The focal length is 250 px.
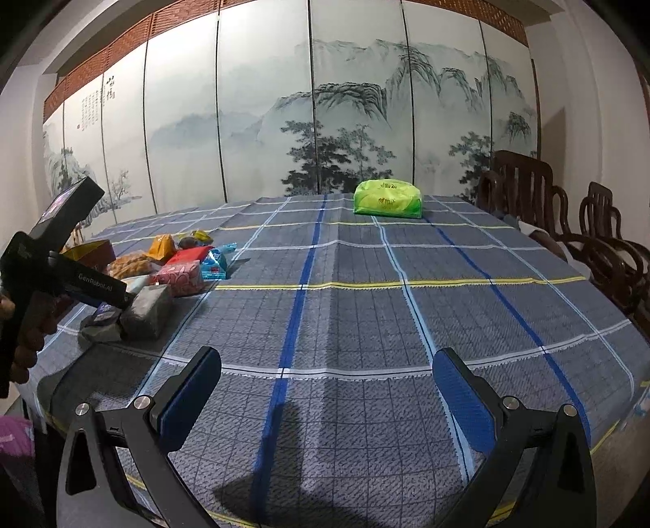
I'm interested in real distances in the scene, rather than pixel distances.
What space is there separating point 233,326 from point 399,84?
51.23 inches

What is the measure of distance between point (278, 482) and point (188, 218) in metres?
0.657

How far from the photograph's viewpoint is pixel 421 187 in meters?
1.196

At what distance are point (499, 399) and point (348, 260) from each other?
0.250 m

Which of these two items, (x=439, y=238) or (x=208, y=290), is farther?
(x=439, y=238)

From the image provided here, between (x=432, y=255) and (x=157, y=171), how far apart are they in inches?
58.39

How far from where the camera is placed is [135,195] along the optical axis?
1.183 metres

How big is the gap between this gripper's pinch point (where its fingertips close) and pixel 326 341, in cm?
5.4

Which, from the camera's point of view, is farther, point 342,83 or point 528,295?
point 342,83

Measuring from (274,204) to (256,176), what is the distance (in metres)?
0.636

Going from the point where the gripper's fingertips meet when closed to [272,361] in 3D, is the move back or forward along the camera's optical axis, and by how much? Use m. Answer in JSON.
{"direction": "forward", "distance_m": 0.037}

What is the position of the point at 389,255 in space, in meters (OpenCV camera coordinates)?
(0.081, -0.025, 0.312)

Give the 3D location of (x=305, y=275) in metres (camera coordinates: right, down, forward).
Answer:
(-0.023, 0.001, 0.274)

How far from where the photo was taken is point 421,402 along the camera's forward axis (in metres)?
0.128

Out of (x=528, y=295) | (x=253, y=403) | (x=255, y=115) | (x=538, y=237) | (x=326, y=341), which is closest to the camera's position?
(x=253, y=403)

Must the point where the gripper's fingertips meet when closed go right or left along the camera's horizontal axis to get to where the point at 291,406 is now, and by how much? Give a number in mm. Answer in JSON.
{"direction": "left", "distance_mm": 21}

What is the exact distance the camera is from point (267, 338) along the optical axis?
18.6 centimetres

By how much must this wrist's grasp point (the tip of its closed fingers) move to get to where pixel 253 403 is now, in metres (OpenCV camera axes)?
(-0.045, 0.042, 0.004)

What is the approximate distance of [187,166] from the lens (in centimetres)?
111.0

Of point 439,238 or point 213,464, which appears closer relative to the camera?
point 213,464

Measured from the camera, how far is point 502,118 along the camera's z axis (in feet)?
3.154

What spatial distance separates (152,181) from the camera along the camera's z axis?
1.136 m

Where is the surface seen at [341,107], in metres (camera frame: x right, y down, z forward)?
(0.074, -0.780, 0.980)

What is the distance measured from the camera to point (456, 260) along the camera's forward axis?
0.290 meters

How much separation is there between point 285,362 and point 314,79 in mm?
1218

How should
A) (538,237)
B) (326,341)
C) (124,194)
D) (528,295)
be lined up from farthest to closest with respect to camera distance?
(124,194) > (538,237) > (528,295) > (326,341)

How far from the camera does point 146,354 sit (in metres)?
0.163
